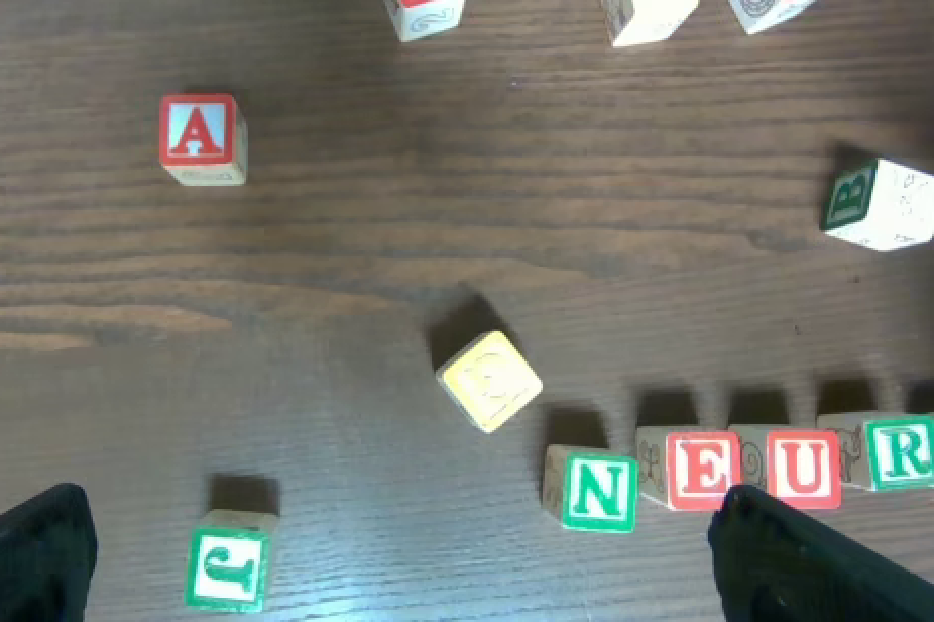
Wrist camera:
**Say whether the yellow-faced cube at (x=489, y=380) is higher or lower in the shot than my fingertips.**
higher

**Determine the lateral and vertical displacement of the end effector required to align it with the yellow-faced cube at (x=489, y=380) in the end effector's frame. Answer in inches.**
1.4 in right, 2.9 in down

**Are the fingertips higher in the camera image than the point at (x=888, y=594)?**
yes

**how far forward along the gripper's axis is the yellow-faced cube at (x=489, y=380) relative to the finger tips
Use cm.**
14.8 cm

